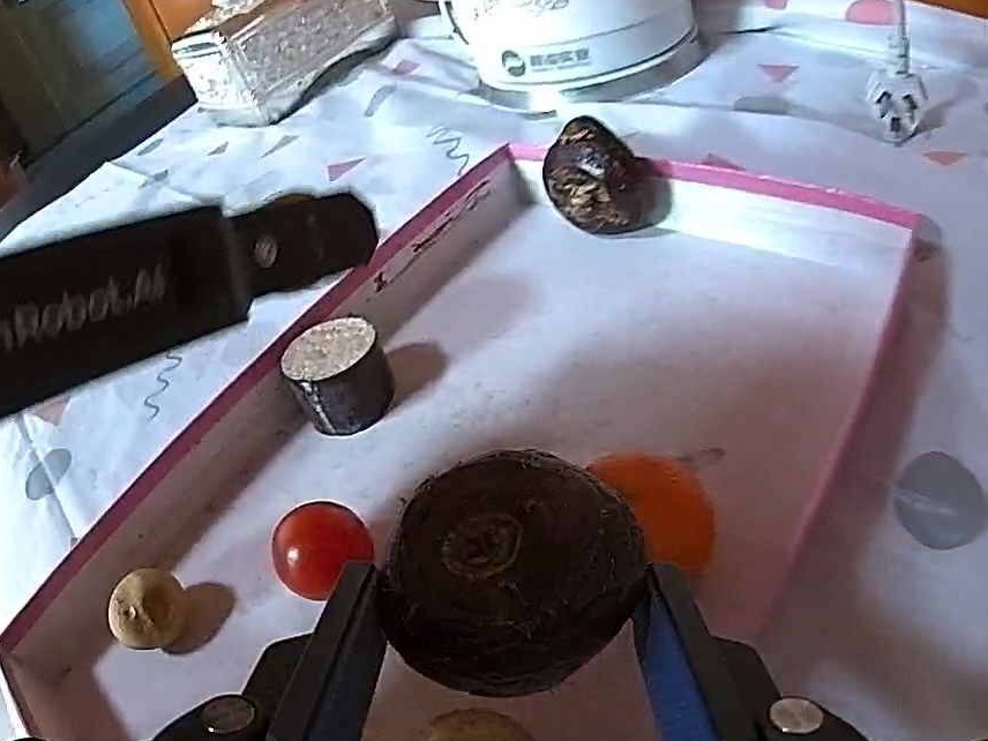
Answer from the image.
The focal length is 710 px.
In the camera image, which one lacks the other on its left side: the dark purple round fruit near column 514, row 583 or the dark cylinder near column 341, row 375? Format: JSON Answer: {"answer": "the dark cylinder"}
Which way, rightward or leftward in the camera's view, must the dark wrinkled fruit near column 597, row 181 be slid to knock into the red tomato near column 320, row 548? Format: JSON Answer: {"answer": "leftward"}
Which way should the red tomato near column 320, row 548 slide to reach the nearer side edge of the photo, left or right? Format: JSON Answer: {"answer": "left"}
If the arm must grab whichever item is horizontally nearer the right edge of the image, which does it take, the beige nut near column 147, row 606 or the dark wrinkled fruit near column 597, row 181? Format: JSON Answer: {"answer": "the dark wrinkled fruit"}
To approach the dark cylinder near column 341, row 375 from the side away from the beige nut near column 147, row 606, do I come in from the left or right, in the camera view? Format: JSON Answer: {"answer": "right"}
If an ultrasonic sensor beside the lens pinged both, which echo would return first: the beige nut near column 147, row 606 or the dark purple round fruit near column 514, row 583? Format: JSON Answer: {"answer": "the dark purple round fruit"}
